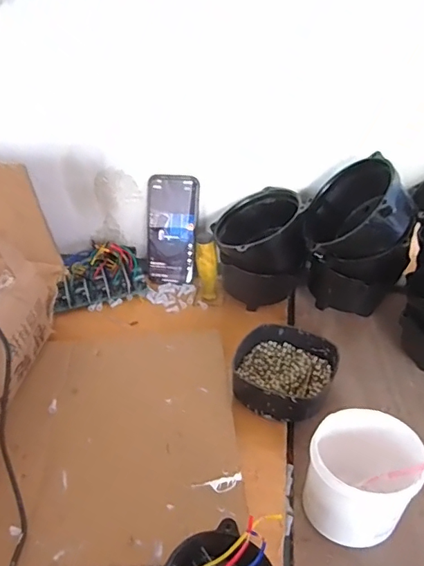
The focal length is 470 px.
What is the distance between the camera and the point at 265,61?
761 mm

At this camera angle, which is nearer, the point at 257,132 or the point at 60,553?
the point at 60,553

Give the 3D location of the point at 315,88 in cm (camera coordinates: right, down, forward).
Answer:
(14.2, -26.6, 76.4)

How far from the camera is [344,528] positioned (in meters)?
0.42

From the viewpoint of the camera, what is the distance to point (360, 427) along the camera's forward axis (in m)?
0.45

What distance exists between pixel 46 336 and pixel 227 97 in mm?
443

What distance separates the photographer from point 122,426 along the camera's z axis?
1.814ft

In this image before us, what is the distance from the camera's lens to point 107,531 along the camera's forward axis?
1.420ft

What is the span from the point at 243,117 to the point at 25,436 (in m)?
0.56

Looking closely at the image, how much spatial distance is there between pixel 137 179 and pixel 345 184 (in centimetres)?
31.3

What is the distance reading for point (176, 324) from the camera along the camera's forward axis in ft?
2.36

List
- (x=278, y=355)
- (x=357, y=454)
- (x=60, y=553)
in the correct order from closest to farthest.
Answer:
1. (x=60, y=553)
2. (x=357, y=454)
3. (x=278, y=355)

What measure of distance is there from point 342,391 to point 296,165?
1.193 feet

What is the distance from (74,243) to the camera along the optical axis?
0.85m

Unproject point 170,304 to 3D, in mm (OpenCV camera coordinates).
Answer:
(-68, 37, 757)

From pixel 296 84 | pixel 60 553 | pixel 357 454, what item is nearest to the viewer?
pixel 60 553

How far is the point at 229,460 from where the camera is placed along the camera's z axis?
1.663 ft

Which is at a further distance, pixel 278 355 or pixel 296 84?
pixel 296 84

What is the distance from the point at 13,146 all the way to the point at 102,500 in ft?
1.92

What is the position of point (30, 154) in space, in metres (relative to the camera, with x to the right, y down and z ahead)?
(-0.293, -0.198, 0.783)

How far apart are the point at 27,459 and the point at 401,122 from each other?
2.167 ft

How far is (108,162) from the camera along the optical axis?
0.78 metres
